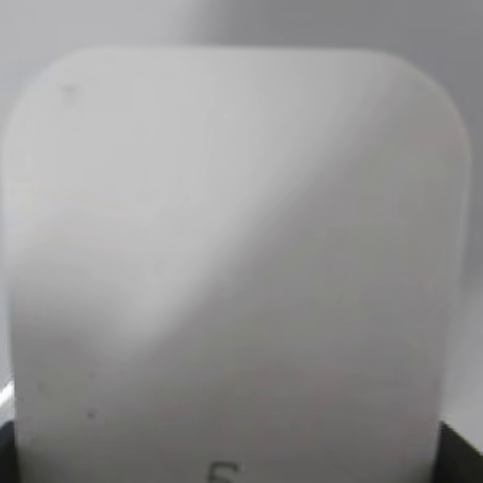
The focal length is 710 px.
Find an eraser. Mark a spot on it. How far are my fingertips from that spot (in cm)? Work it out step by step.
Where the fingertips would meet: at (218, 466), depth ≈ 12.1 cm
Eraser: at (231, 330), depth ≈ 9.5 cm
Ahead = object depth - fingertip depth = 9.5 - 12.1 = -2.6 cm
Right of the fingertips ≈ 0.2 cm
Down from the fingertips ≈ -2.4 cm
Distance = √(ahead² + right² + down²) = √((-2.6)² + 0.2² + (-2.4)²) = 3.5 cm
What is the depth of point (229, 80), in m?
0.090
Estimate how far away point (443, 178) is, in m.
0.091
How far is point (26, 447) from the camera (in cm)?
10.3
